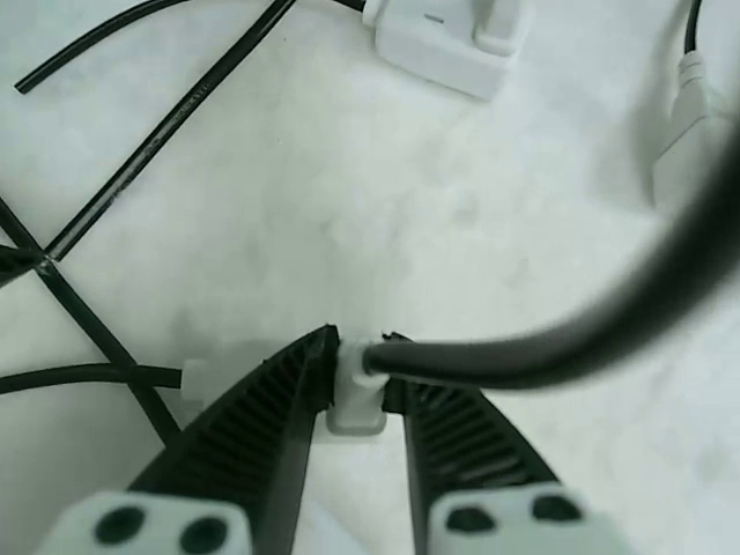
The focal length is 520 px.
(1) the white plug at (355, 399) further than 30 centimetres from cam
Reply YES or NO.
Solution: NO
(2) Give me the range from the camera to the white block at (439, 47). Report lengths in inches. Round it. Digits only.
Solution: 7
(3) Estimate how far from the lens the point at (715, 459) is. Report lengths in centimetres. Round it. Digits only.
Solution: 16
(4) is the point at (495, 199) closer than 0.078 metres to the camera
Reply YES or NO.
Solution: NO
